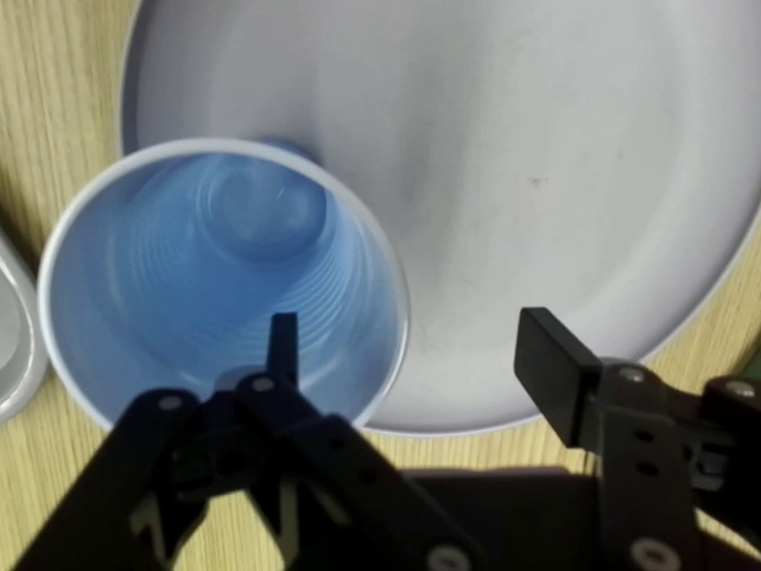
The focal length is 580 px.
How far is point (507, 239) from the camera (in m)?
0.257
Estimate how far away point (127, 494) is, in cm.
8.8
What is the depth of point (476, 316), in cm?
27.0
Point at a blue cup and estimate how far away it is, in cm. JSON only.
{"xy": [212, 236], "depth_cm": 25.1}
